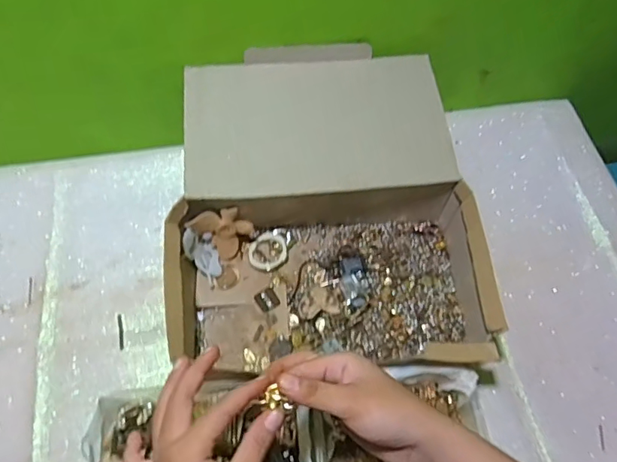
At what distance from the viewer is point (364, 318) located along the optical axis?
58.4 centimetres

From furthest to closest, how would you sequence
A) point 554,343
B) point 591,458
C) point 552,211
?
point 552,211 > point 554,343 > point 591,458

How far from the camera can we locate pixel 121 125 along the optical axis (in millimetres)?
688

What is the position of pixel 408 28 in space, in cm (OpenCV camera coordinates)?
(12.4, -25.0, 62.6)

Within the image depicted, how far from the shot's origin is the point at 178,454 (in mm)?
321

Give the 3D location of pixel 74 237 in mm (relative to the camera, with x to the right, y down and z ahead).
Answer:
(-302, 8, 672)

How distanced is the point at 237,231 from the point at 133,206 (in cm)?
17.3

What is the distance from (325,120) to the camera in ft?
2.093

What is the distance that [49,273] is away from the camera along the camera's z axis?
645 mm

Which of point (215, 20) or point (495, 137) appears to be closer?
point (215, 20)

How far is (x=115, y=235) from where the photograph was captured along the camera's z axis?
0.675 meters

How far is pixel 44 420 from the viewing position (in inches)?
21.86

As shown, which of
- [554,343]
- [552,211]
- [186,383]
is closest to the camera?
[186,383]

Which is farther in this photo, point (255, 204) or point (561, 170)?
point (561, 170)

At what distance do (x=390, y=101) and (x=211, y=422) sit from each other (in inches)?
17.72

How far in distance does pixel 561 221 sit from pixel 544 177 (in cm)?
7.2

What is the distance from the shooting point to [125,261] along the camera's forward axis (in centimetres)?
65.6

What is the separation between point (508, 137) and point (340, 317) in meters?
0.385

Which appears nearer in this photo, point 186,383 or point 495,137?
point 186,383

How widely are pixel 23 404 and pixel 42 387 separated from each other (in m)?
0.023

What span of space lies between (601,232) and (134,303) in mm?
601

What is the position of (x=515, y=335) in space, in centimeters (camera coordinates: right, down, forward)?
(24.5, 12.4, 59.9)

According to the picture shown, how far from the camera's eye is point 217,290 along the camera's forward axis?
0.620 meters
